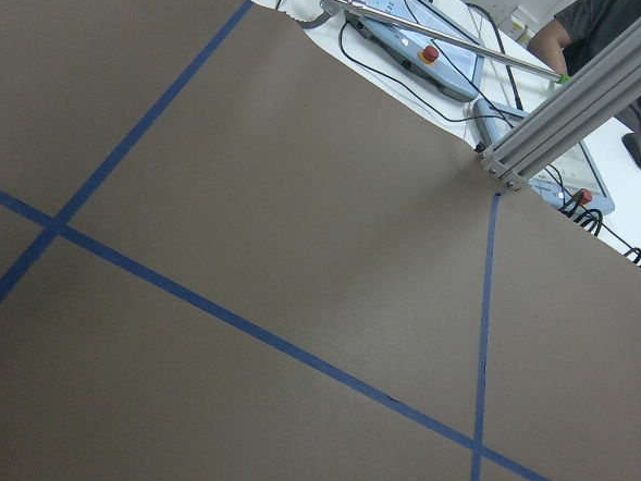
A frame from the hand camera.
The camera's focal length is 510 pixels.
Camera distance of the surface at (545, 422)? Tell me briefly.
51.0 centimetres from the camera.
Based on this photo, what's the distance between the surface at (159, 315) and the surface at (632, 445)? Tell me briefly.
~53.1 centimetres
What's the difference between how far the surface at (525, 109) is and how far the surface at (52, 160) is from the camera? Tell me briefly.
By about 68.1 centimetres.
